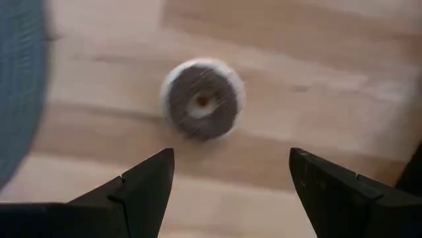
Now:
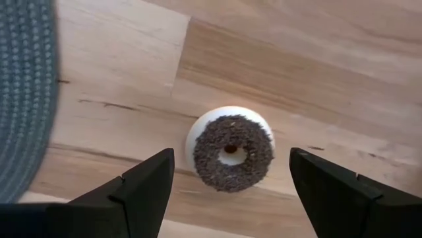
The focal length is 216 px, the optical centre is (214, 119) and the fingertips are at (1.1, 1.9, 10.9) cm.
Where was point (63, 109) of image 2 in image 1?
[56, 66]
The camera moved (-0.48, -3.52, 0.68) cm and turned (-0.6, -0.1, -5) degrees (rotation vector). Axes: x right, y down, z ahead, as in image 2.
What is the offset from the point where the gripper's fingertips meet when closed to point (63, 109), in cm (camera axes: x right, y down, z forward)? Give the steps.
Match in image 1: (56, 66)
Lens distortion: small
Corrected for the turn = (56, 66) rotated by (0.6, 0.1, 5) degrees = (61, 50)
Shift in y = 50 - 109 = -59 px
Pixels from centre = 50 - 119 = -69 px
Depth = (focal length × move down - pixels from centre × move ahead) / shift = (216 × (-3.52) - (-69) × 0.68) / (-59) = (-760.32 - (-46.92)) / (-59) = -713.4 / (-59) = 12.1 cm
Right of the camera = (x - centre x) × depth / focal length = (63 - 214) × 12.1 / 216 = -8.5 cm
Down from the camera = (y - centre y) × depth / focal length = (109 - 119) × 12.1 / 216 = -0.6 cm
From the fingertips = (right, down, depth) - fingertips = (-8.5, -0.6, 12.1) - (1.1, 1.9, 10.9) = (-9.6, -2.5, 1.2) cm
If I closed now, would that point be between the fingertips? no
